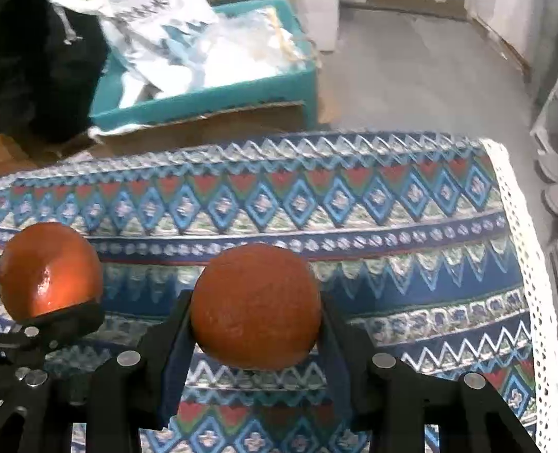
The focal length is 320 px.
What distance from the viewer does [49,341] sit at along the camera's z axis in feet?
0.351

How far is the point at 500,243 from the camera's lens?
0.783 ft

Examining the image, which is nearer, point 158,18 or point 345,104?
point 158,18

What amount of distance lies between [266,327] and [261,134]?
0.437 meters

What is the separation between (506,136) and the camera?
79.6 centimetres

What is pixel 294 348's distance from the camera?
93mm

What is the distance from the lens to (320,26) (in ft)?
3.020

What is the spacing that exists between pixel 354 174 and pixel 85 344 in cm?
29.8

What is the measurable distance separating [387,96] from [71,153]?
94.7cm

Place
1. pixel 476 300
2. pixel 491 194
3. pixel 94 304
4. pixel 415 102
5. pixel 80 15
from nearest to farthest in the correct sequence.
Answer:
1. pixel 94 304
2. pixel 476 300
3. pixel 491 194
4. pixel 80 15
5. pixel 415 102

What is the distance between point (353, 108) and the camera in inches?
34.39

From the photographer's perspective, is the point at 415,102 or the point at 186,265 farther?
the point at 415,102

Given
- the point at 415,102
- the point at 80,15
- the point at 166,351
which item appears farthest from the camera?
the point at 415,102

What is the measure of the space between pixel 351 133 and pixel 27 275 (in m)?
0.293

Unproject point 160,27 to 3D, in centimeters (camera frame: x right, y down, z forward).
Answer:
(-18.1, -31.5, 40.4)

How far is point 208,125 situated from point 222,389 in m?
0.368

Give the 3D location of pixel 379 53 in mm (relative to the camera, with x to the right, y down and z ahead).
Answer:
(389, -641, 1021)

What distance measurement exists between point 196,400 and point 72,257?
152 mm

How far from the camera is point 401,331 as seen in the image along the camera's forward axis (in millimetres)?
233

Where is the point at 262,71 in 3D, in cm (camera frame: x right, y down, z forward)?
(-2.1, -22.6, 42.5)

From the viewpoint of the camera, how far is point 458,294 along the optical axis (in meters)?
0.236

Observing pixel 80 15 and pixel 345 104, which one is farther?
pixel 345 104

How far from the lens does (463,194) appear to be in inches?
10.65
